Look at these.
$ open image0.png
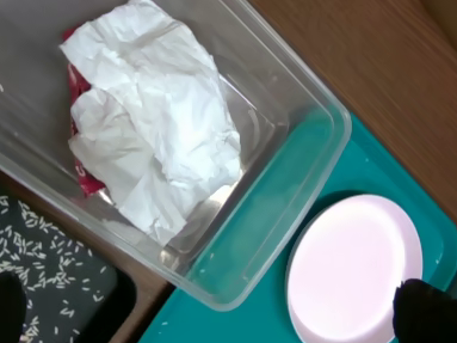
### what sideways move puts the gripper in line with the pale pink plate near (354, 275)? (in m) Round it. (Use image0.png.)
right by 0.16

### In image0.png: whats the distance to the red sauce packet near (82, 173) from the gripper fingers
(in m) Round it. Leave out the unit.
0.22

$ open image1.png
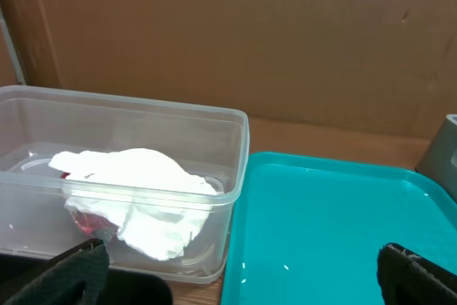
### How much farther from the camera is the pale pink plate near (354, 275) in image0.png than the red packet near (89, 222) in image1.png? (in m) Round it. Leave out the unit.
0.19

